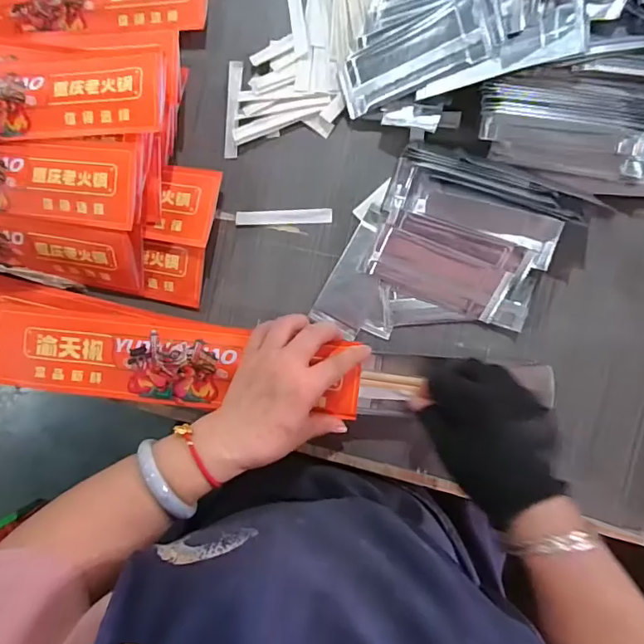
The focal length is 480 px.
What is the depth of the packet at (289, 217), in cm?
46.7
